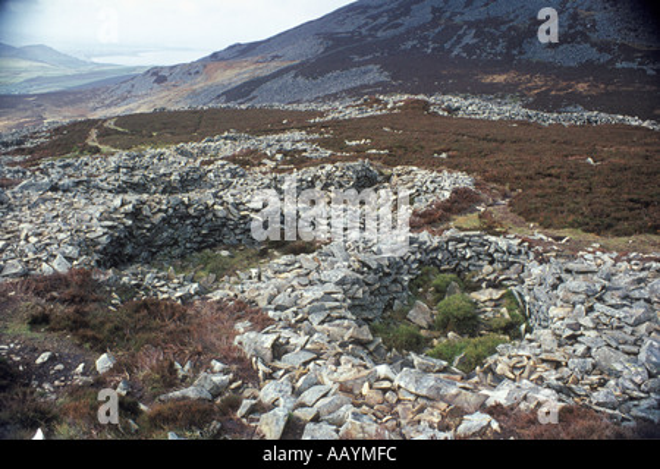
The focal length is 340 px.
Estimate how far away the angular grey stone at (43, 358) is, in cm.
657.0
